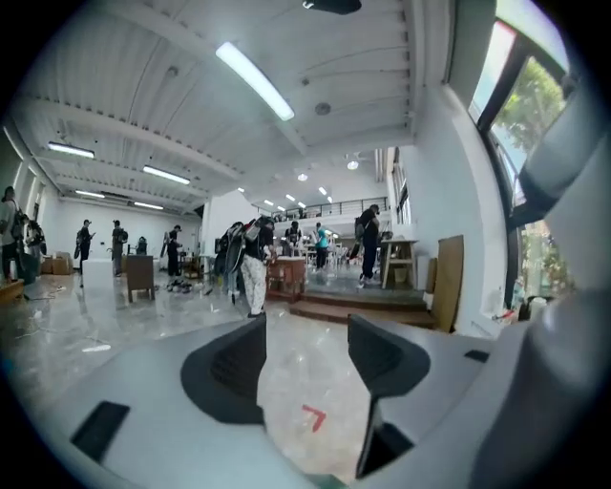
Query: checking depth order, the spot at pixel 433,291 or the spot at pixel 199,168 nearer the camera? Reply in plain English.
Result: Of the spot at pixel 433,291 and the spot at pixel 199,168, the shallower in depth is the spot at pixel 433,291.
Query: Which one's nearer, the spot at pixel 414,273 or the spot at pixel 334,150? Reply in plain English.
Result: Comparing the spot at pixel 414,273 and the spot at pixel 334,150, the smaller distance from the camera belongs to the spot at pixel 414,273.
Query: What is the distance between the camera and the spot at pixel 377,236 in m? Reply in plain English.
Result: The distance from the camera to the spot at pixel 377,236 comes out to 2.49 m.
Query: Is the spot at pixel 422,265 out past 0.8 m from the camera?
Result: Yes
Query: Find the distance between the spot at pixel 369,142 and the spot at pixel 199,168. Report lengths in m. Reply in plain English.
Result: In the real scene, the spot at pixel 369,142 and the spot at pixel 199,168 are separated by 3.79 m, point to point.
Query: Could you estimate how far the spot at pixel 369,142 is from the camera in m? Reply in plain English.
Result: The depth of the spot at pixel 369,142 is 1.99 m.
